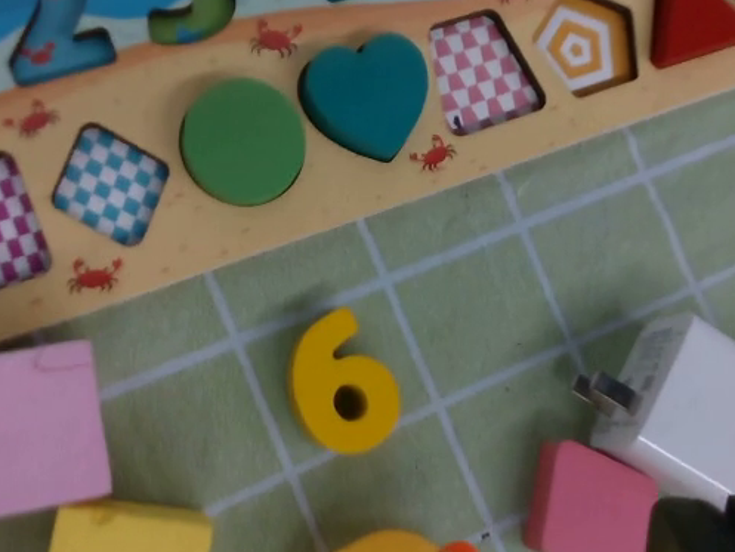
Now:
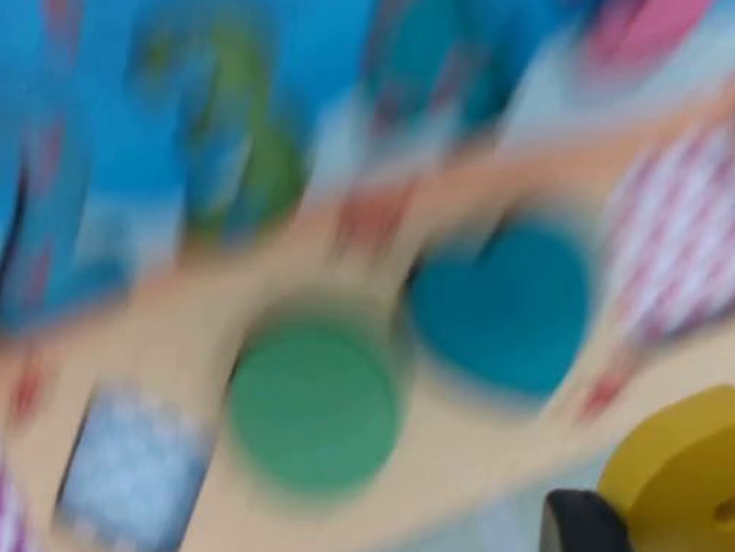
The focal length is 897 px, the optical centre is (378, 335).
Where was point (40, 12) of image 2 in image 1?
out of view
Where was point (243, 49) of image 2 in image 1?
out of view
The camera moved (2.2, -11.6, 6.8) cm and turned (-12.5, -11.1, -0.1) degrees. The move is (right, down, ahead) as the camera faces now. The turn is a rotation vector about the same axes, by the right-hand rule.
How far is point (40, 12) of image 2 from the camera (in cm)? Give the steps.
In image 1: out of view, so can't triangulate
Depth ~ 18.5 cm
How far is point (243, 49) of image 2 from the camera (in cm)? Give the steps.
In image 1: out of view, so can't triangulate
Depth ~ 18.8 cm
